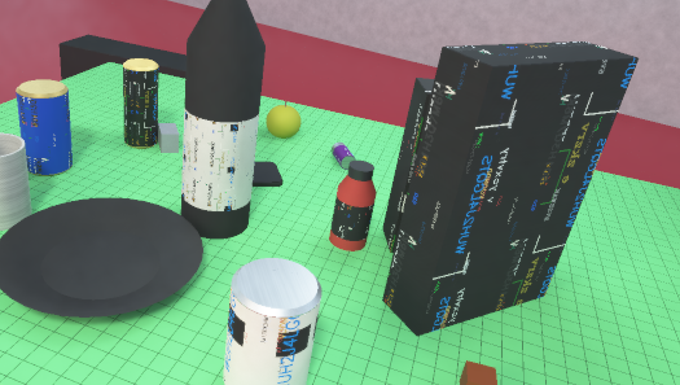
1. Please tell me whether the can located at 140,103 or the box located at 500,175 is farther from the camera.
the can
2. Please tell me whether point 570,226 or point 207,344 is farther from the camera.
point 570,226
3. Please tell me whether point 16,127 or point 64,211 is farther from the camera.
point 16,127
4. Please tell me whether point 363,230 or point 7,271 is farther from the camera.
point 363,230
